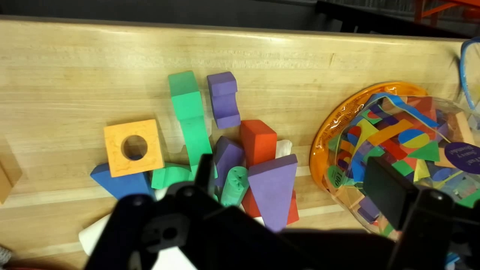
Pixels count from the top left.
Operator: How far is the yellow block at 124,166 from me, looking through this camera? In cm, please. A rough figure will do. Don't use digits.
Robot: Forty centimetres.
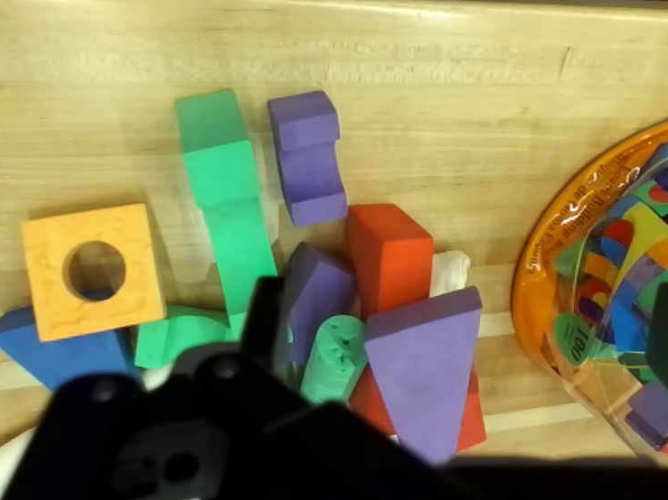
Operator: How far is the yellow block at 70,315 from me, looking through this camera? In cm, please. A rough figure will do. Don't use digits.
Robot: Forty centimetres.
